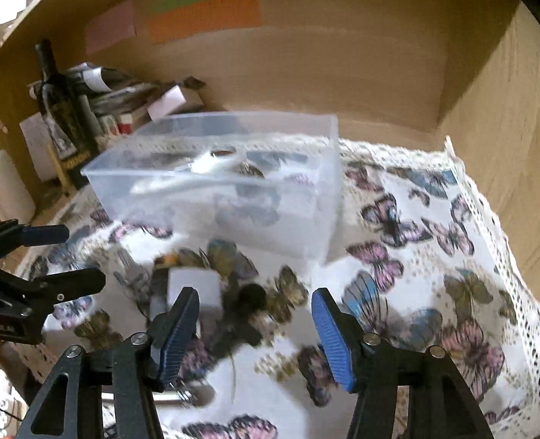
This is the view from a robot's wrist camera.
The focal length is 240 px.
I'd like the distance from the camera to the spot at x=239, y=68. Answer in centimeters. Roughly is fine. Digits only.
34

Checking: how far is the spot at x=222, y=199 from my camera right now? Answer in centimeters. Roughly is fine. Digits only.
18

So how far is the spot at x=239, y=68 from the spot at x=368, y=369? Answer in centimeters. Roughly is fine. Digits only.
43

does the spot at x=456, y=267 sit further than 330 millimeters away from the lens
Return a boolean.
false

